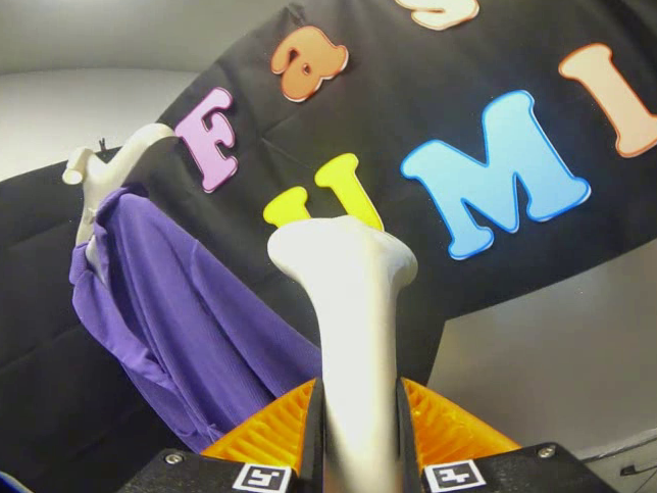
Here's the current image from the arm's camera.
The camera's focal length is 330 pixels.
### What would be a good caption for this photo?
A gripper with orange fingers holds a smooth white object near a hanging purple garment and colorful letters.

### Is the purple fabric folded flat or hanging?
It is hanging, draped from a white forked support.

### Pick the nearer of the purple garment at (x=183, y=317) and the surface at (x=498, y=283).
The purple garment at (x=183, y=317)

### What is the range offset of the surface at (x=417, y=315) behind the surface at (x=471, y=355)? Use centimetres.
40.6 centimeters

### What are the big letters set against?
A black sheet or backdrop

